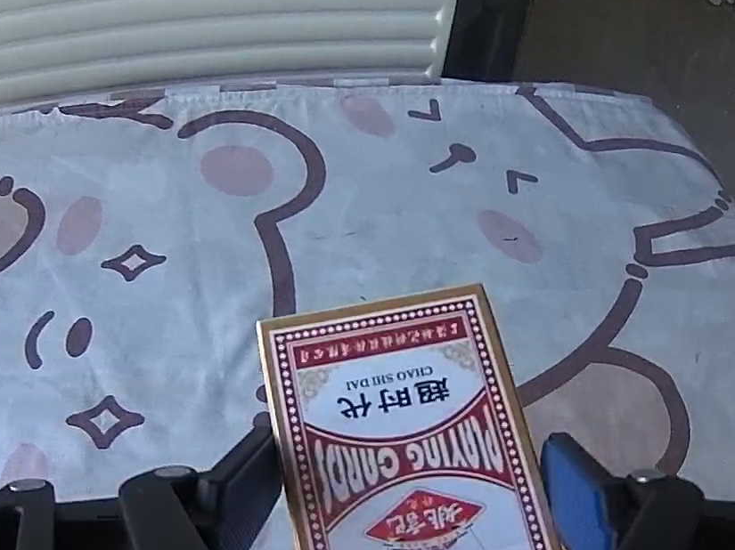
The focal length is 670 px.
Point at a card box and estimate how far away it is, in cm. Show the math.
Position in the image: (414, 466)
Opposite edges: (287, 494), (530, 449)
Size in pixels = sqrt((530 - 287)**2 + (494 - 449)**2) = 247 px
Physical size ~ 5.3 cm
Distance from the camera = focal length * physical size / size in pixels = 670 * 5.3 / 247 = 14.4 cm
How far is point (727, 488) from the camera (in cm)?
29.8
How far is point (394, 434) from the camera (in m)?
0.140
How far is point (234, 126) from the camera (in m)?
0.416
